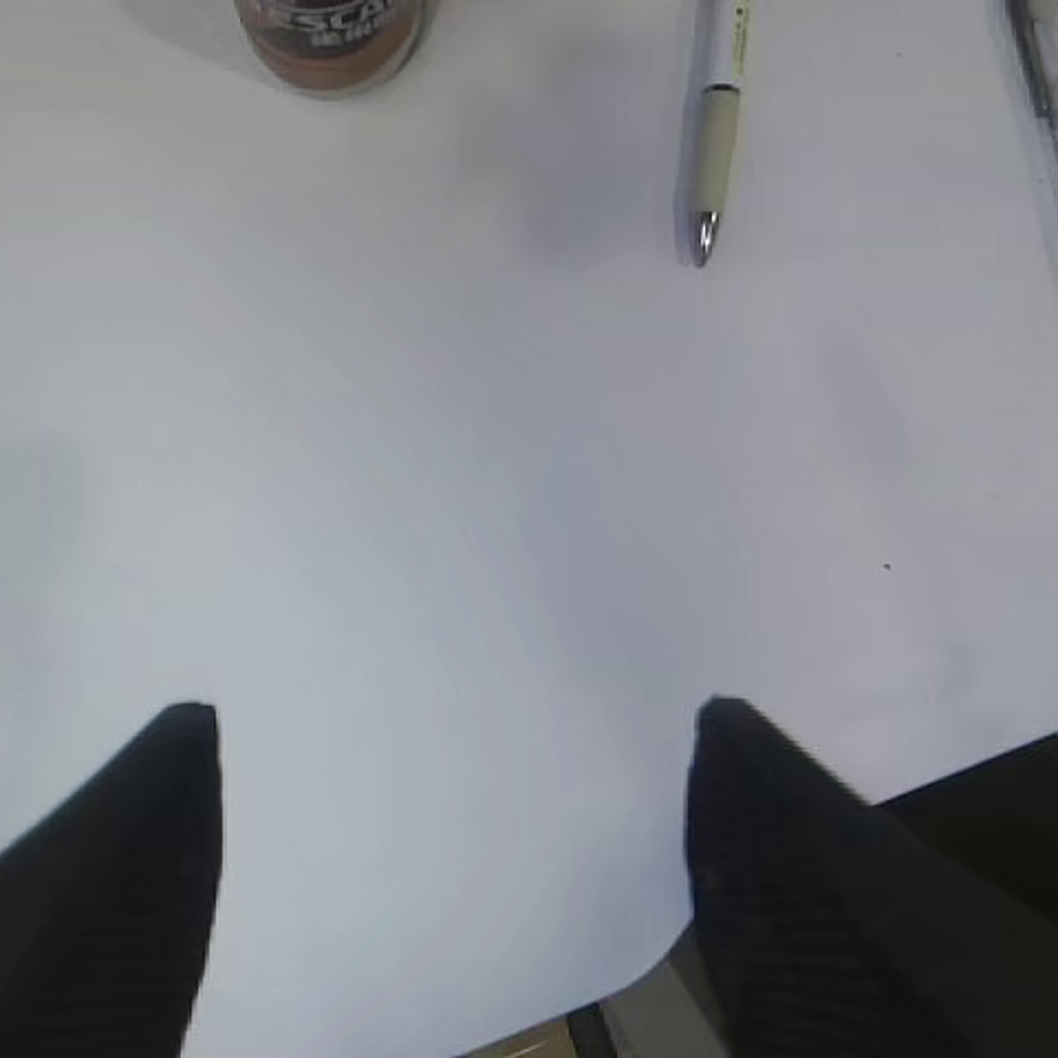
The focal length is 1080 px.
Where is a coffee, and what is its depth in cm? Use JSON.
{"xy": [327, 45], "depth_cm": 30.2}
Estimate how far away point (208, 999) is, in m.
0.343
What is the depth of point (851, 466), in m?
0.348
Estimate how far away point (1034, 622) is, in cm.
34.9
